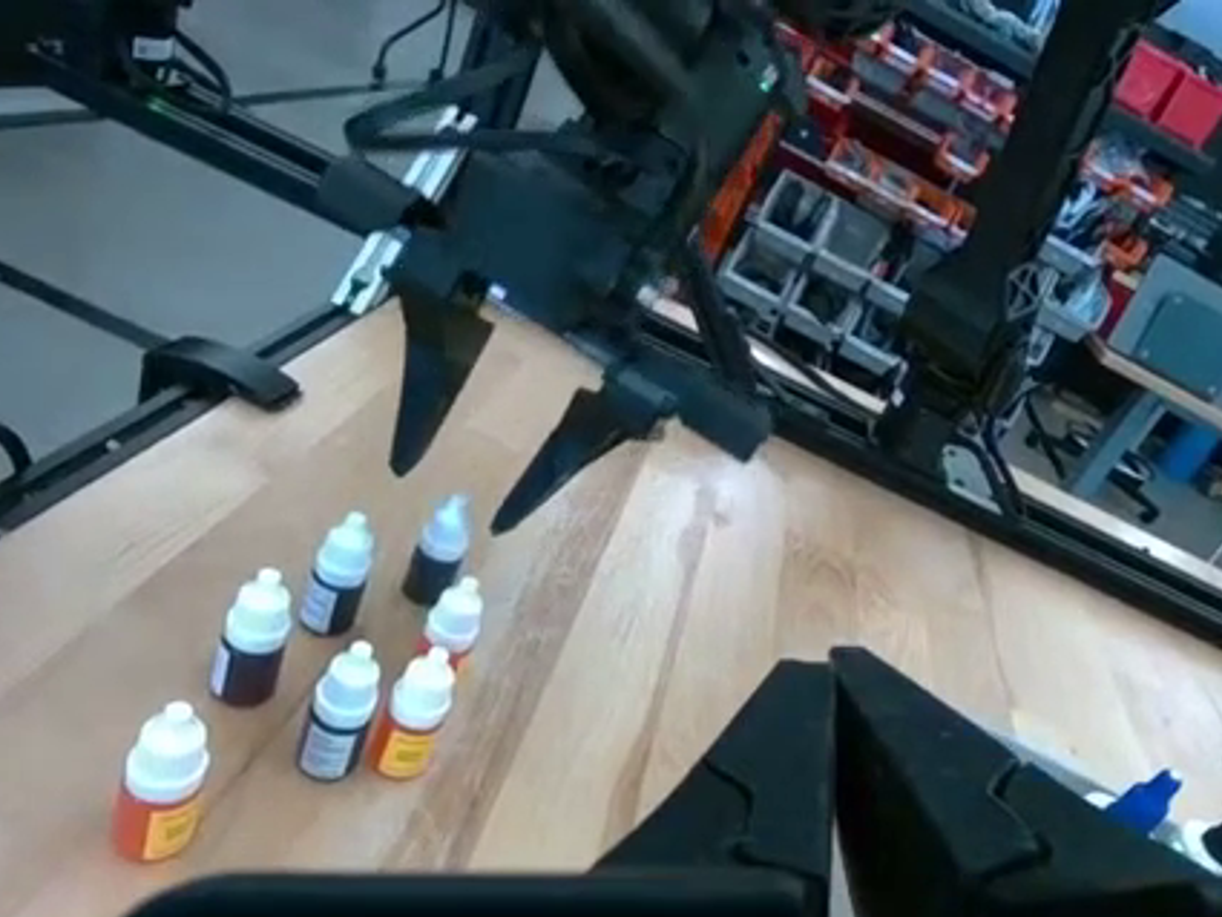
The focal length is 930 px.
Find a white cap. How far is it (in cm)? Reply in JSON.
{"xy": [168, 760], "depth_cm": 22.8}
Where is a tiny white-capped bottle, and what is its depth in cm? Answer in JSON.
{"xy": [346, 694], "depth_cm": 27.1}
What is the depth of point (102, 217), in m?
2.103
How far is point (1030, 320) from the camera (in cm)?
62.7
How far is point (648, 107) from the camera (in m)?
0.304
